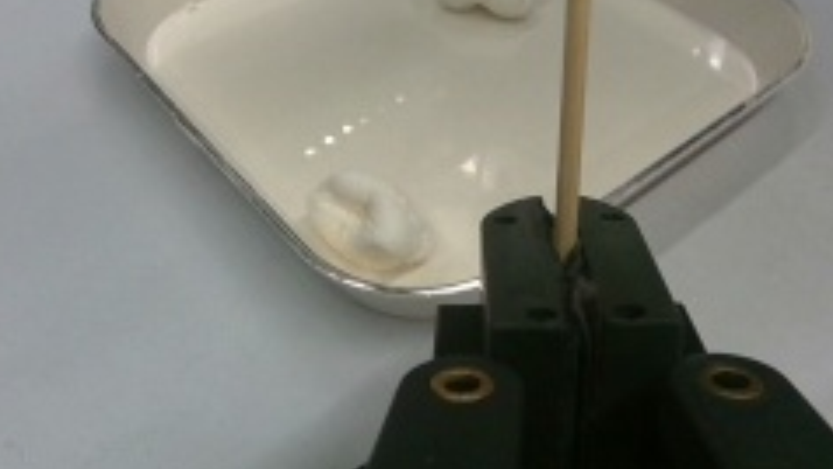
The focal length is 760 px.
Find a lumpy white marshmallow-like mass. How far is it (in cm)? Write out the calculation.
Pixel: (369, 225)
Endpoints: (326, 181), (410, 265)
Size in pixels = √((410 - 326)² + (265 - 181)²) = 119 px
Actual size ≈ 2.5 cm
Depth = focal length × actual size / size in pixels = 760 × 2.5 / 119 = 16.0 cm
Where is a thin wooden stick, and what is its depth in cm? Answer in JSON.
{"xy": [568, 236], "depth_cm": 9.6}
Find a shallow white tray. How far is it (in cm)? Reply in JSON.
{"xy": [295, 47], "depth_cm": 21.3}
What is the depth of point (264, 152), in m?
0.19
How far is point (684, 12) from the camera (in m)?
0.22
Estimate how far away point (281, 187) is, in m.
0.18
